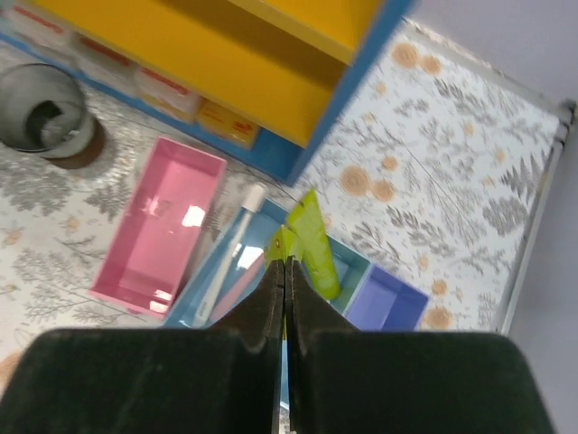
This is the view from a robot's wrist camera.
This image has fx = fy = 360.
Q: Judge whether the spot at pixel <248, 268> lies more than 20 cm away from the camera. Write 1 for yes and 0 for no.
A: 1
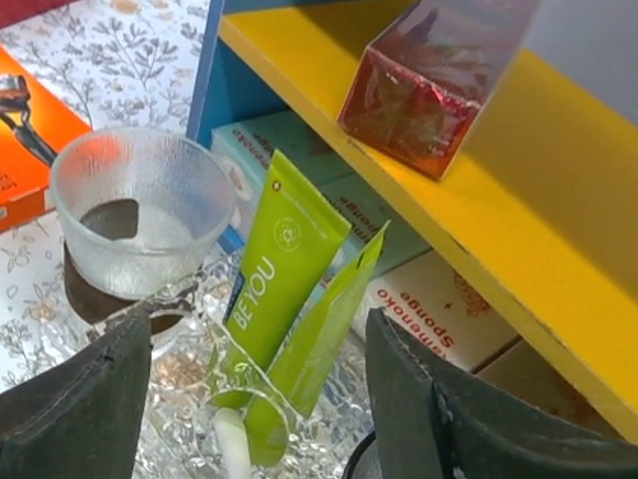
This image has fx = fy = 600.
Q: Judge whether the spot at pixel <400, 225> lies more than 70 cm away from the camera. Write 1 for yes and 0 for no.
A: 0
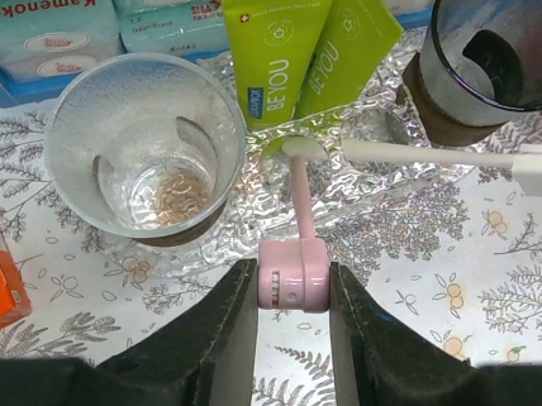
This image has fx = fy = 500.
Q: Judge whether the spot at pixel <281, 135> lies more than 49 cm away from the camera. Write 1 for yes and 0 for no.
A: 0
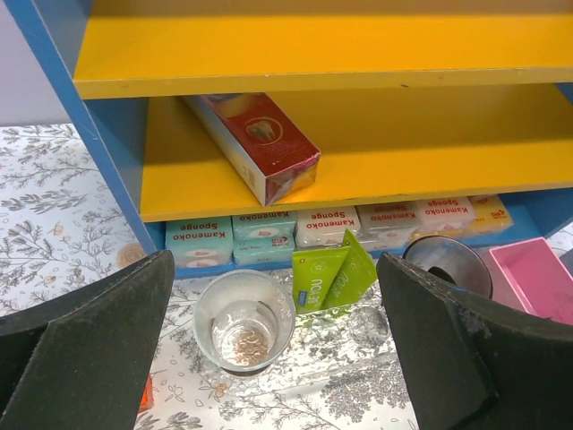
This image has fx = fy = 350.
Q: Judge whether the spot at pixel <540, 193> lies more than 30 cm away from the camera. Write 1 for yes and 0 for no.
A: 1
